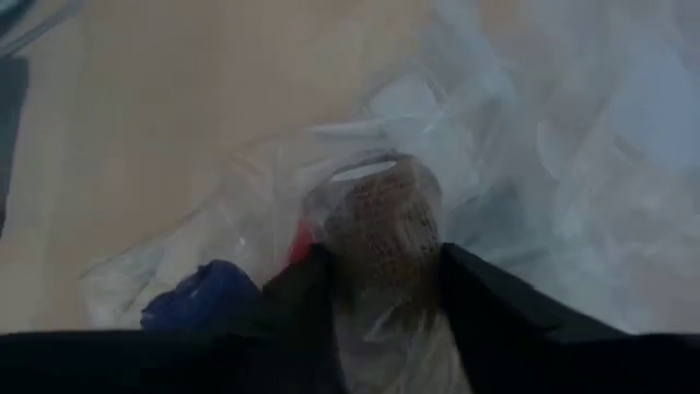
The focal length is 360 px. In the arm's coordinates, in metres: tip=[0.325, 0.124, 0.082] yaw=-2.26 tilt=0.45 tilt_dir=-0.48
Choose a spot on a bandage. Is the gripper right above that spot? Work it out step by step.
Bandage: at (383, 224)
Spot straight below the gripper: (387, 258)
Error right in the picture ~ -0.002 m
Error up in the picture ~ 0.010 m
Picture right, in the arm's axes = (cos(yaw), sin(yaw)) = (cos(-2.26), sin(-2.26)) = (-0.636, -0.772)
Picture up, in the arm's axes = (-sin(yaw), cos(yaw)) = (0.772, -0.636)
Move = error right * picture right + error up * picture up = -0.002 * (-0.636, -0.772) + 0.010 * (0.772, -0.636) = (0.009, -0.005) m
Target = tip + move = (0.325, 0.124) + (0.009, -0.005) = (0.334, 0.119) m
Length of the move = sqrt(0.009**2 + (-0.005)**2) = 0.010 m
Lined up (within 0.02 m)? 0.010 < 0.02, so yes
